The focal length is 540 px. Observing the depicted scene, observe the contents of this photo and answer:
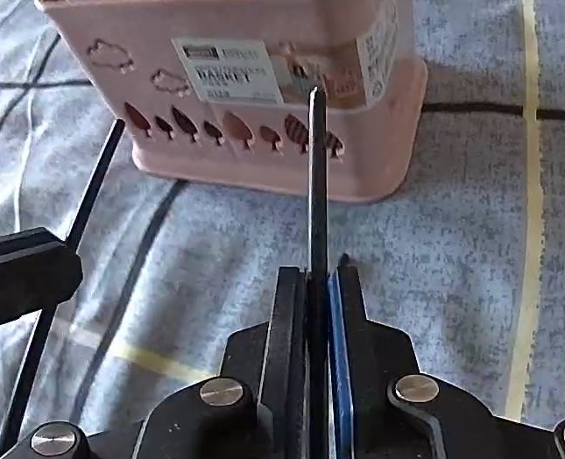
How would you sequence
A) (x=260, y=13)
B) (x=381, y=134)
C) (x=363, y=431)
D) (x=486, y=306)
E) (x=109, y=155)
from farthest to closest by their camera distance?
(x=109, y=155) > (x=381, y=134) > (x=486, y=306) > (x=260, y=13) > (x=363, y=431)

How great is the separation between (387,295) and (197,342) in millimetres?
80

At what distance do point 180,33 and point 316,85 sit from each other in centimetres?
5.4

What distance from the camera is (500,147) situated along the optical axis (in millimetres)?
230

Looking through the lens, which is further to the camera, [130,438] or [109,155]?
[109,155]

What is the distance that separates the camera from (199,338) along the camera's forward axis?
22.0 cm

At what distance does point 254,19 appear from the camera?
0.556ft

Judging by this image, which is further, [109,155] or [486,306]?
[109,155]

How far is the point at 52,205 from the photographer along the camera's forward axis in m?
0.281

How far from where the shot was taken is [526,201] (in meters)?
0.211

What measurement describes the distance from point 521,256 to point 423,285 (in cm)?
4.1

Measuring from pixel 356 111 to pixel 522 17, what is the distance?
0.152 m

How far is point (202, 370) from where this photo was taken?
0.698 ft

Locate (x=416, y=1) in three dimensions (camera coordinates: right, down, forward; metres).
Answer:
(0.082, -0.138, 0.301)

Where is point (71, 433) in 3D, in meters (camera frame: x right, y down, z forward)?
(-0.032, 0.032, 0.075)

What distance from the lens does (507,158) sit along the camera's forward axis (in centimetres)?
22.6

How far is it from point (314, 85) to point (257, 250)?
0.263 ft

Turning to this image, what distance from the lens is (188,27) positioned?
181 millimetres

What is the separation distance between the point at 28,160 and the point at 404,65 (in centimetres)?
22.9

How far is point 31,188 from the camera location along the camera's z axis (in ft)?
0.960

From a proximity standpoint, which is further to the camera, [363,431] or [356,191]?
[356,191]

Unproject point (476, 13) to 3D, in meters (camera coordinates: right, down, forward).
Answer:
(0.113, -0.123, 0.281)

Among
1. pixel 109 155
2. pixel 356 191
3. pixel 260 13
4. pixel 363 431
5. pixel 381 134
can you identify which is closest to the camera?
pixel 363 431
